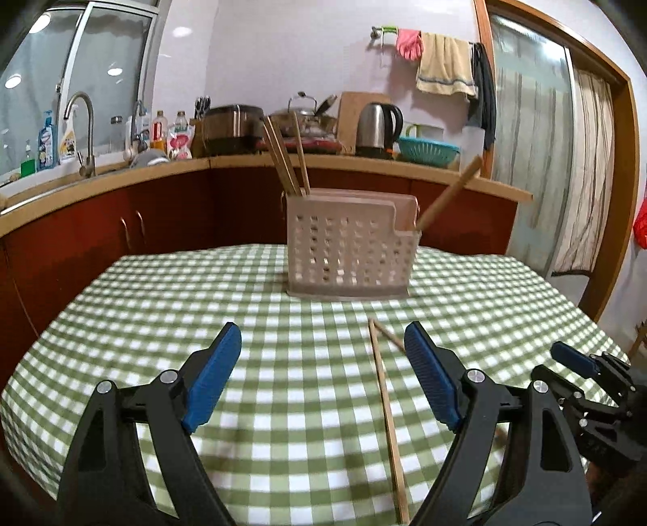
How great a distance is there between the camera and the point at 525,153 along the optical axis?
1.10 metres

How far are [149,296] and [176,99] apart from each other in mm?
1410

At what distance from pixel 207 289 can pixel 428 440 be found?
355mm

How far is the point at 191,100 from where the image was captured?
1.18 metres

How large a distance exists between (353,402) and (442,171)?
0.65m

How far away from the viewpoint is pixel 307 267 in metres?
0.34

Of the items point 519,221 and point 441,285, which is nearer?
point 441,285

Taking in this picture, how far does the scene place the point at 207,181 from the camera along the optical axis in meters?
0.85

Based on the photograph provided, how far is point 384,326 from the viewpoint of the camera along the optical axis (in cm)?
30.5

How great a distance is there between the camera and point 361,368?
0.24m

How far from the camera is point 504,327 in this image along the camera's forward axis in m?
0.29

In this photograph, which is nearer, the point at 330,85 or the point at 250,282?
the point at 250,282

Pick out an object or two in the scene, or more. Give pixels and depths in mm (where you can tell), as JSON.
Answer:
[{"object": "kitchen counter", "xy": [364, 166], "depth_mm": 687}, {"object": "green checked tablecloth", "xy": [202, 291], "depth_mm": 352}, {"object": "pale perforated utensil holder", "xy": [349, 247], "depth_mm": 322}, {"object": "sink tap", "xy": [90, 135]}]

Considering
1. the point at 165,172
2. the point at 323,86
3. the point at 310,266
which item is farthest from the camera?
the point at 323,86

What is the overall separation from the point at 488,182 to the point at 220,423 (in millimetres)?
800

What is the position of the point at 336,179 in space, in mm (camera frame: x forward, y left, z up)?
(737, -39, 250)

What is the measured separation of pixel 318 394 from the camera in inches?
8.19

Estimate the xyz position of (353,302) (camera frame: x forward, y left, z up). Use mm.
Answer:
(353, -42, -59)
